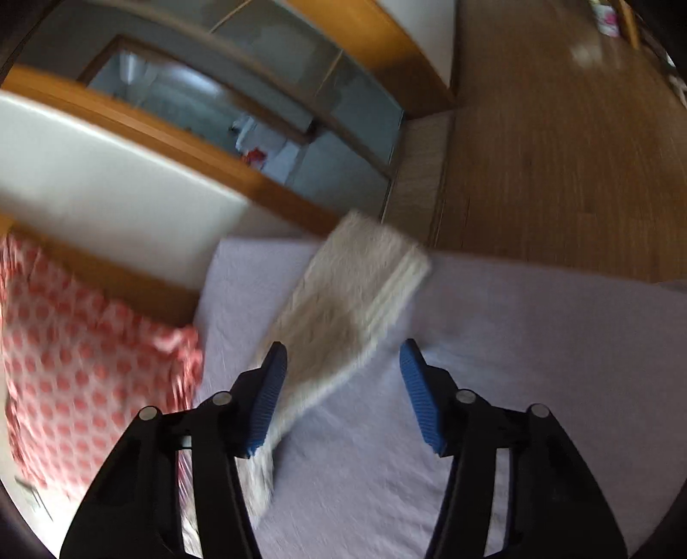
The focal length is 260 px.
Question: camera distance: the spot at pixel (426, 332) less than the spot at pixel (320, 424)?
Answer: Yes.

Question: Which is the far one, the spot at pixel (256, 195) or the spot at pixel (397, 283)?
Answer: The spot at pixel (256, 195).

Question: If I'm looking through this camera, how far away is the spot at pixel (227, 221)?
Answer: 43.5 cm.

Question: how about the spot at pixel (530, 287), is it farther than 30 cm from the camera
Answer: No.

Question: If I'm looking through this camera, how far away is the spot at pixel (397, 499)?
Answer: 11.1 cm.

